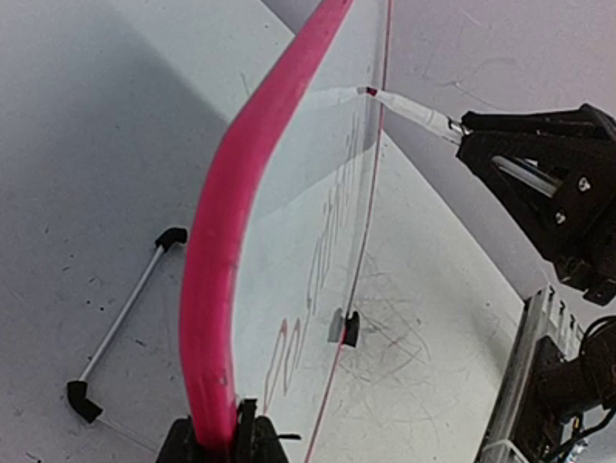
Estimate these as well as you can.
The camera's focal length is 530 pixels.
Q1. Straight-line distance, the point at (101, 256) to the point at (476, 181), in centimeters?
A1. approximately 50.4cm

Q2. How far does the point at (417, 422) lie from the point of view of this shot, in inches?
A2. approximately 17.2in

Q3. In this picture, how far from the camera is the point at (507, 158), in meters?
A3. approximately 0.245m

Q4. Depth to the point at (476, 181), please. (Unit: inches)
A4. approximately 26.6in

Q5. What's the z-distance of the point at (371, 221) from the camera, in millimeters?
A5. approximately 552mm

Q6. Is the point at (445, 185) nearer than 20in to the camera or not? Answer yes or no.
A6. no

